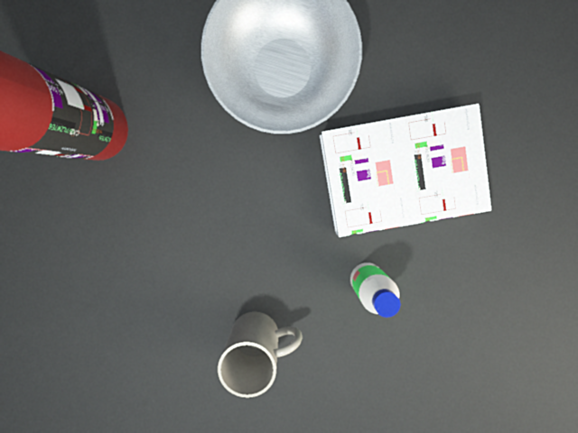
**I want the one farther from the camera, the mug at column 250, row 361 or the bottle at column 376, row 290.**
mug

**camera to the bowl at column 281, row 60 distance pls
Give it in cm.**
47.1

**How far would I have to move to get from the mug at column 250, row 361 to the book at column 406, row 170 in a straight line? Give it in cm.**
34.3

**what is distance of the book at column 406, row 170 to the camera
Give it in cm.**
45.7

